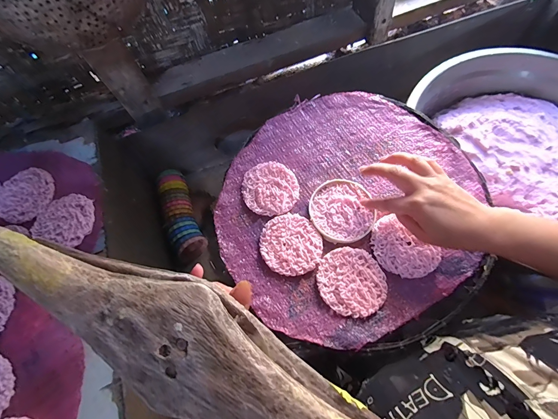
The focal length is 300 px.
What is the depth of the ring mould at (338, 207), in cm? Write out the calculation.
Opposite edges: (308, 212), (376, 212)
Physical size ≈ 9.2 cm
Apparent size = 376 - 308 = 68 px
Depth = focal length × physical size / apparent size = 300 × 9.2 / 68 = 40.6 cm
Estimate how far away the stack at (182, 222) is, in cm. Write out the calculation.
Opposite edges: (163, 170), (195, 260)
Physical size ≈ 19.9 cm
Apparent size = √((195 - 163)² + (260 - 170)²) = 96 px
Depth = focal length × physical size / apparent size = 300 × 19.9 / 96 = 62.2 cm
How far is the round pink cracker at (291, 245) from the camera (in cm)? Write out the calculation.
Opposite edges: (259, 245), (323, 245)
Physical size ≈ 8.3 cm
Apparent size = 323 - 259 = 64 px
Depth = focal length × physical size / apparent size = 300 × 8.3 / 64 = 38.9 cm
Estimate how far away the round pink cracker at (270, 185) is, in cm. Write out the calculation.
Opposite edges: (241, 189), (300, 189)
Physical size ≈ 8.4 cm
Apparent size = 300 - 241 = 59 px
Depth = focal length × physical size / apparent size = 300 × 8.4 / 59 = 42.7 cm
